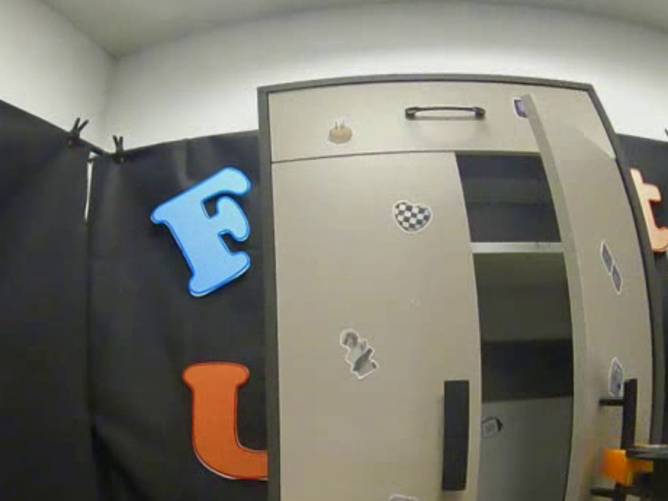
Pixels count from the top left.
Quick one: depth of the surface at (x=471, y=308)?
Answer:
~0.538 m
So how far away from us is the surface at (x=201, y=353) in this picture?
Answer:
~0.994 m
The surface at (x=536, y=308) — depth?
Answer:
~0.792 m
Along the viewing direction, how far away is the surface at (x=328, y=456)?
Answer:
~0.494 m
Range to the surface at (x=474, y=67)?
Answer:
~1.626 m
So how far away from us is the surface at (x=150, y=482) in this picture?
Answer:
~0.886 m
